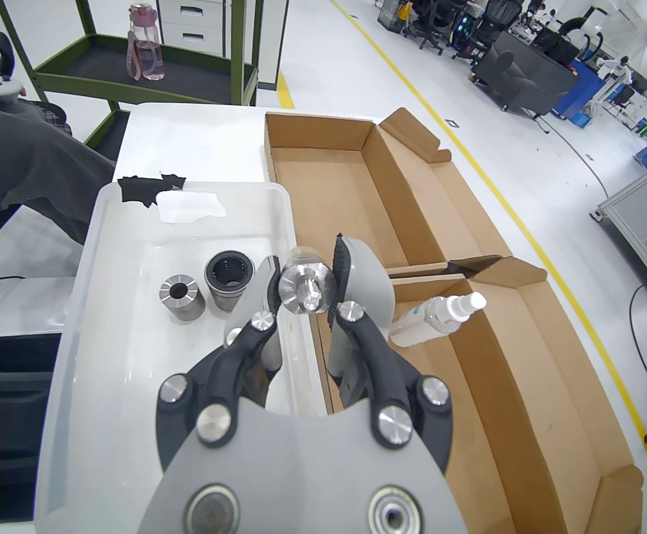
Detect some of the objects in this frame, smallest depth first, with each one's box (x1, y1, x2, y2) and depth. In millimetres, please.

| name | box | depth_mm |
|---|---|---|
| white plastic tray | [35, 183, 326, 534] | 201 |
| brown cardboard box | [266, 109, 642, 534] | 232 |
| white spray bottle | [389, 292, 487, 347] | 242 |
| pink water bottle | [127, 3, 165, 80] | 747 |
| green metal cart | [0, 0, 263, 154] | 760 |
| white drawer cabinet | [157, 0, 289, 90] | 1335 |
| gray desk | [473, 32, 578, 115] | 2413 |
| black office chair | [452, 0, 522, 65] | 2655 |
| black office chair | [403, 0, 468, 56] | 2967 |

